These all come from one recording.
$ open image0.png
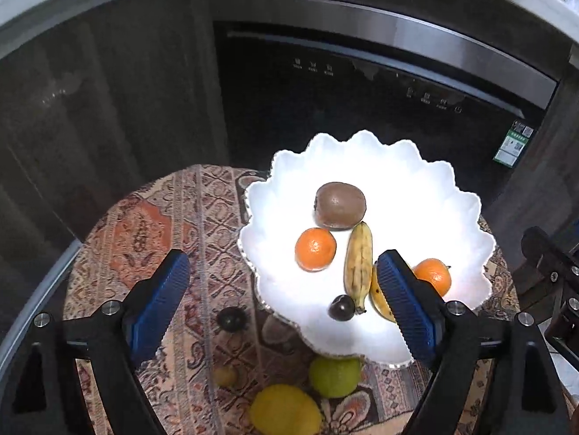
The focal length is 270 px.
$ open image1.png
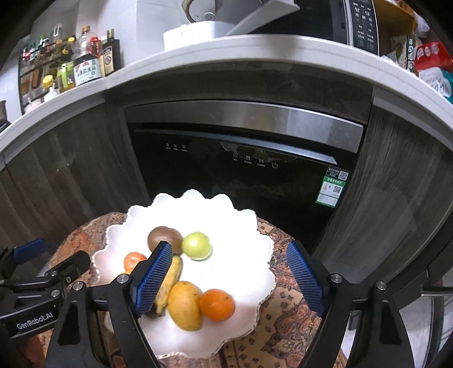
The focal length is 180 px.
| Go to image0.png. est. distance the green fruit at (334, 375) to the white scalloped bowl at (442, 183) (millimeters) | 265 |
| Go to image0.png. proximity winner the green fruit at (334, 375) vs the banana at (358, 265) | green fruit |
